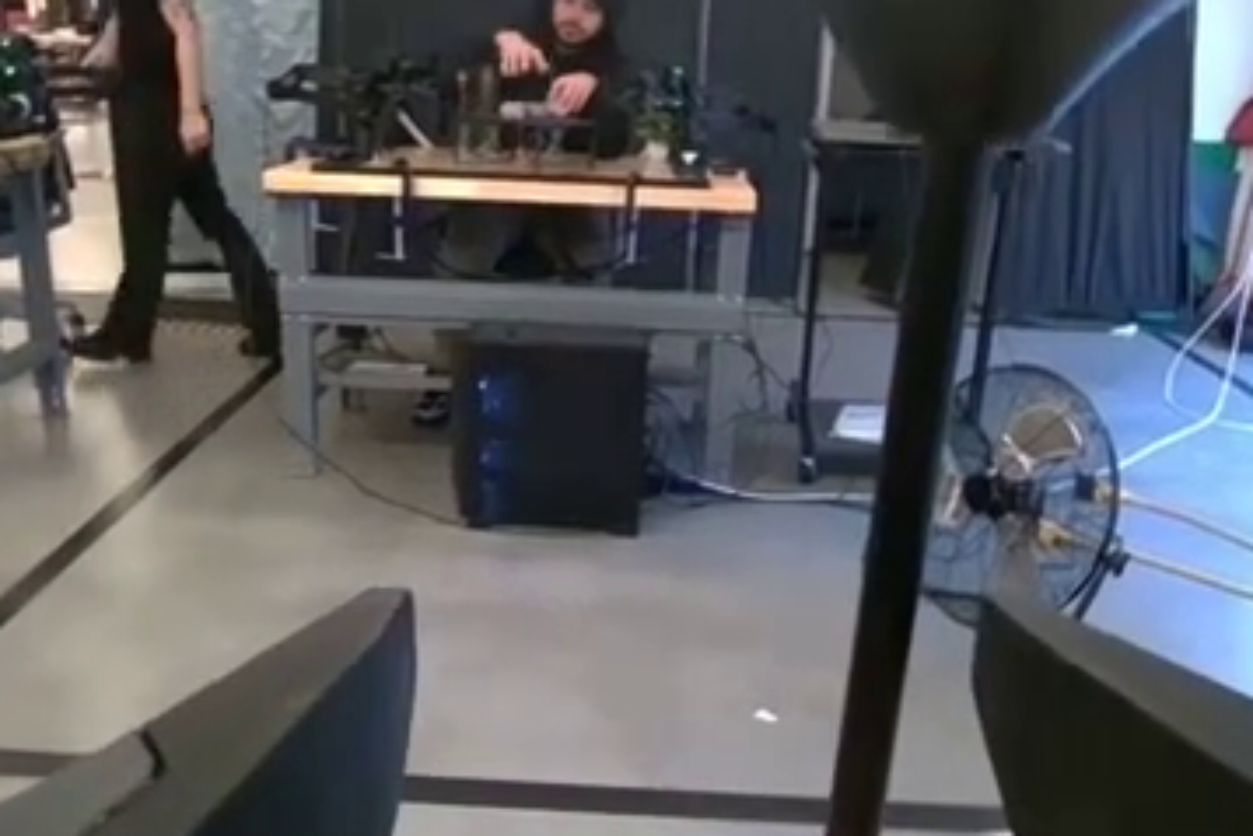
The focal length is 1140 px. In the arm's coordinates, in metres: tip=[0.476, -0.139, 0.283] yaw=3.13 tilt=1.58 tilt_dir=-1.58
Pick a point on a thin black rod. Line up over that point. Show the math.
Thin black rod: at (936, 292)
Where the gripper would land: (709, 638)
Gap right in the image ≈ 0.019 m
Gap up in the image ≈ 0.000 m
Image right, in the arm's axes = (cos(yaw), sin(yaw)) = (cos(3.13), sin(3.13)) = (-1.000, 0.012)
Image up, in the arm's axes = (-sin(yaw), cos(yaw)) = (-0.012, -1.000)
Move = gap right · image right + gap up · image up = 0.019 · (-1.000, 0.012) + 0.000 · (-0.012, -1.000) = (-0.019, 0.000) m
Target = tip + move = (0.476, -0.139) + (-0.019, 0.000) = (0.457, -0.139) m
Length of the move = √((-0.019)² + 0.000²) = 0.019 m
Lined up before the move (within 0.02 m)? 0.019 < 0.02, so yes
